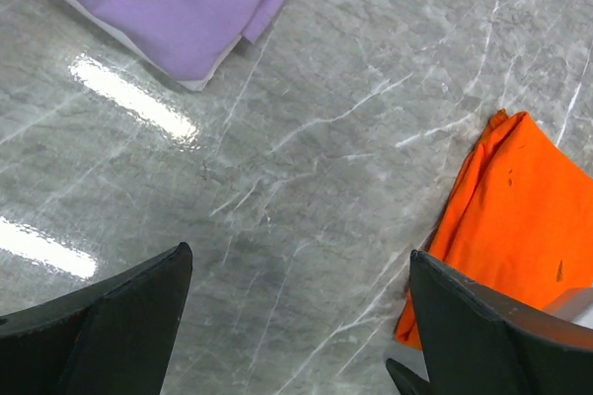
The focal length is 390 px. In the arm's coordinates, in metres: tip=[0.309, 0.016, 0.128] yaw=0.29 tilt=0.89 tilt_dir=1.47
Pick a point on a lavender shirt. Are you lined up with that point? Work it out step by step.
Lavender shirt: pixel (188, 10)
Going straight down, the gripper lands at: (230, 224)
Gap right in the image: about -0.030 m
Gap up in the image: about 0.115 m
Image right, in the arm's axes = (cos(yaw), sin(yaw)) = (cos(0.29), sin(0.29)) = (0.958, 0.286)
Image up, in the arm's axes = (-sin(yaw), cos(yaw)) = (-0.286, 0.958)
Move = gap right * image right + gap up * image up = -0.030 * (0.958, 0.286) + 0.115 * (-0.286, 0.958) = (-0.062, 0.102) m
Goal = tip + move = (0.309, 0.016) + (-0.062, 0.102) = (0.247, 0.118) m
Distance to move = sqrt((-0.062)^2 + 0.102^2) = 0.119 m
Lined up (within 0.02 m)? 0.119 >= 0.02, so no
